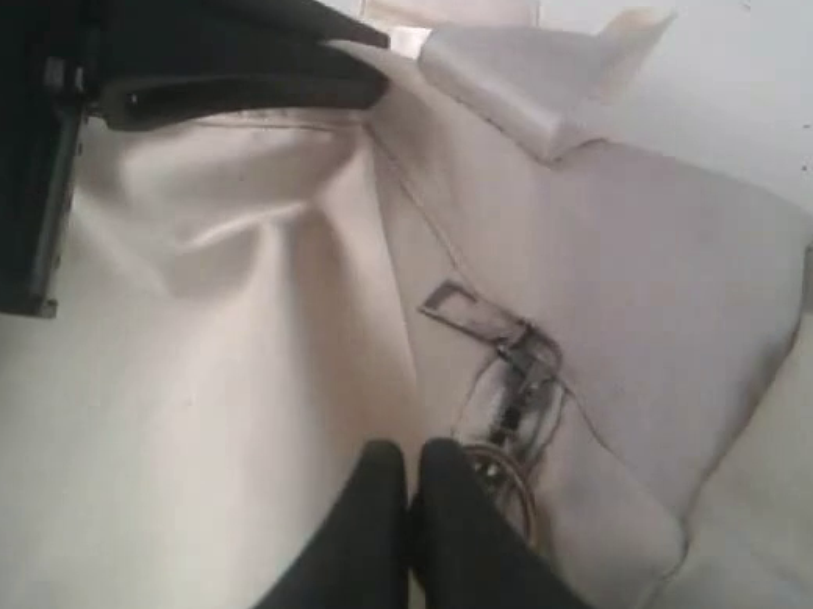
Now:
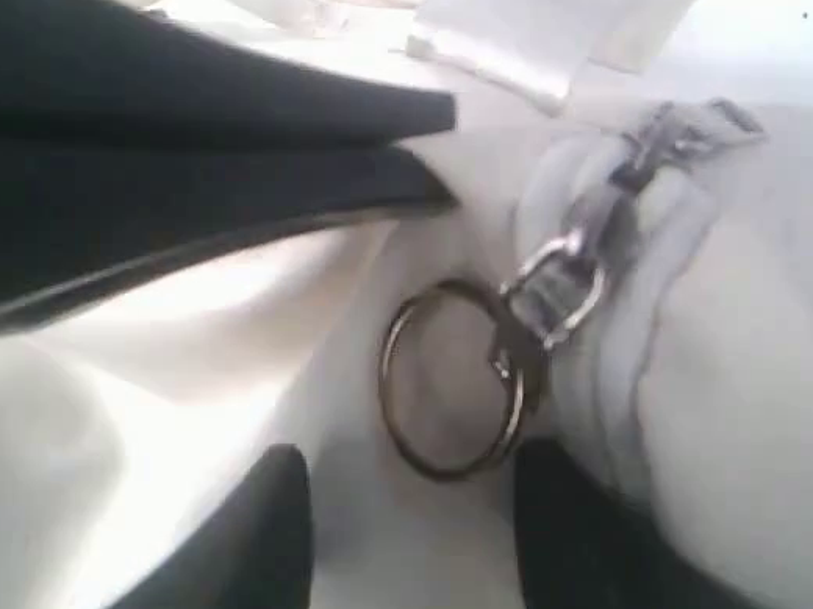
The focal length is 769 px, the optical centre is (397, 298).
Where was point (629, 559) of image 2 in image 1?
on the gripper
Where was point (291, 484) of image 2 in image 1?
on the gripper
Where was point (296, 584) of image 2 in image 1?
on the gripper
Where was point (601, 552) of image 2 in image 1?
on the gripper
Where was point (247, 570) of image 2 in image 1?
on the gripper
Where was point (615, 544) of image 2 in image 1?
on the gripper
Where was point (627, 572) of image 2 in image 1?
on the gripper
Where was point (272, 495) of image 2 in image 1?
on the gripper
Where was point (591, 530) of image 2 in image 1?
on the gripper
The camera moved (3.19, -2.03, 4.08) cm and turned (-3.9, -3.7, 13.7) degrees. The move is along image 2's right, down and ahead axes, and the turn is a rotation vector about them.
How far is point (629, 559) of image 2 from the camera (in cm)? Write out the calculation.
In image 1: it moves with the camera, so can't triangulate
Depth ≈ 8.2 cm
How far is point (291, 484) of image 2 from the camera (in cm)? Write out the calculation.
In image 1: it moves with the camera, so can't triangulate
Depth ≈ 10.5 cm
